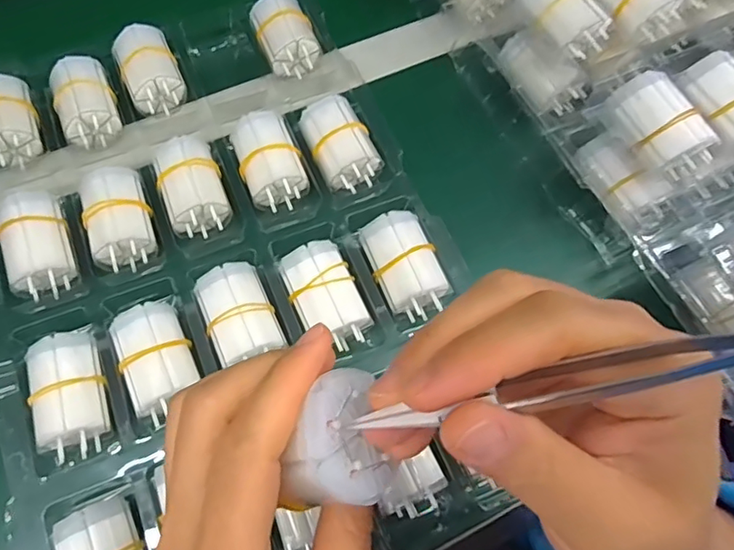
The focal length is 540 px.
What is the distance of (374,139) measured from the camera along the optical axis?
14.43 inches

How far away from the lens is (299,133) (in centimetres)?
36.5

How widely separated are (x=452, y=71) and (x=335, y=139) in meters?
0.133

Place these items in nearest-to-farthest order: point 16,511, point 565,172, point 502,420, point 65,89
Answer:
point 502,420 → point 16,511 → point 65,89 → point 565,172

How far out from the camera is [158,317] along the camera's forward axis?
29.3cm

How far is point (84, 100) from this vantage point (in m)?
0.331

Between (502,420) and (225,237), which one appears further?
(225,237)

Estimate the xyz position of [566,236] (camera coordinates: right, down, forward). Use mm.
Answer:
(133, -28, 396)

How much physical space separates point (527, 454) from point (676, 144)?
267 mm

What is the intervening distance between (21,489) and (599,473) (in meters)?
0.265

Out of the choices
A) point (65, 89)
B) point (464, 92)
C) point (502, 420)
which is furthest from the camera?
point (464, 92)

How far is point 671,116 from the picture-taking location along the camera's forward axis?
1.114ft

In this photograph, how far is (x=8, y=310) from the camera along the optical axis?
0.290 metres

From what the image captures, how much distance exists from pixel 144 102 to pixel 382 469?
308 millimetres

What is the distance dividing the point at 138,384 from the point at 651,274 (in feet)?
1.001

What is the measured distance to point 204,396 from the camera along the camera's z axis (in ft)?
0.548

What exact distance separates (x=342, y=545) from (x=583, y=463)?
0.260 ft

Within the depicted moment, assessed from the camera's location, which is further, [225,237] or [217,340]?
[225,237]

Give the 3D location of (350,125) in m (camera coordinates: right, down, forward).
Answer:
(-0.014, -0.099, 0.352)

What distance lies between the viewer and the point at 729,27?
44.6cm

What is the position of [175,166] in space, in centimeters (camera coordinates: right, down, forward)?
(-12.2, -6.9, 32.3)

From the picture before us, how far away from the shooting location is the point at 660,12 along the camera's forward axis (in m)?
0.374

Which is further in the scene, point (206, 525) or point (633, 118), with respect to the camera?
point (633, 118)
